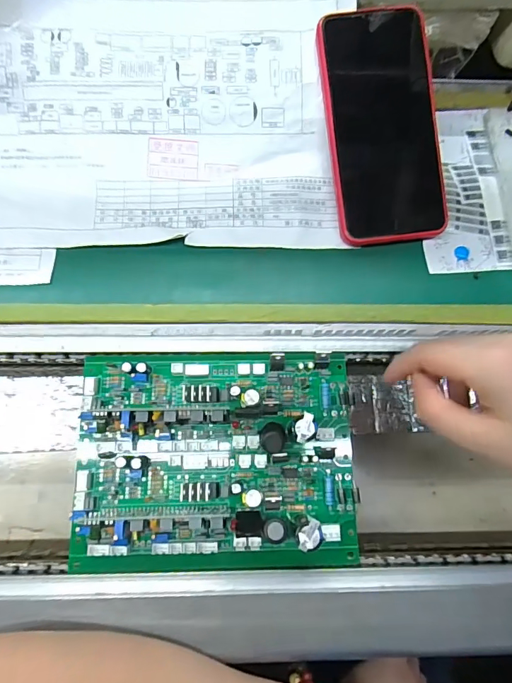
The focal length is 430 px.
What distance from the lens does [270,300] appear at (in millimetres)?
296

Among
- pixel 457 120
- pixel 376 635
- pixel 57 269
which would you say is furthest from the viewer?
pixel 457 120

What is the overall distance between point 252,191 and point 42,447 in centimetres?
28.1

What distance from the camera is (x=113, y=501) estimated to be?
27.1cm

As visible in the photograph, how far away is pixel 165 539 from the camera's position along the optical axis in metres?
0.260

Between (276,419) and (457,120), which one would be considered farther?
(457,120)

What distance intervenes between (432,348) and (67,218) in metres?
0.261

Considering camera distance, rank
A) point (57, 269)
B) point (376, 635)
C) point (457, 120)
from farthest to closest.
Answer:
point (457, 120) > point (57, 269) > point (376, 635)

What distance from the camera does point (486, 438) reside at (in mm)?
209

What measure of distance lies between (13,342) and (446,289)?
0.301 m

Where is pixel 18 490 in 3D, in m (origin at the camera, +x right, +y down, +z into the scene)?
(-0.207, 0.129, 0.373)

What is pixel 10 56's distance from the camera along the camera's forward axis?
0.993 ft

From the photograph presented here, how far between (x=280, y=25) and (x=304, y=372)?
0.831ft

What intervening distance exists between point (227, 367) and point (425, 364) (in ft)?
0.420

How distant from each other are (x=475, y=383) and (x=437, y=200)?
0.153 m

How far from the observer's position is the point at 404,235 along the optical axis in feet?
1.002

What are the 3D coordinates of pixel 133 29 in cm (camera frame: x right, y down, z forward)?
(-8.9, -22.7, 31.0)

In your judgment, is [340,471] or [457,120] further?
[457,120]

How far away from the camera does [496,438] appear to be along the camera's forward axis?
205 mm

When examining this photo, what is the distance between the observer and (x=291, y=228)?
30.9cm

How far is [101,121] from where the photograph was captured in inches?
12.17

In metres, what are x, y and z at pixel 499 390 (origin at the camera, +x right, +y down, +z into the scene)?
(0.117, 0.024, 0.204)
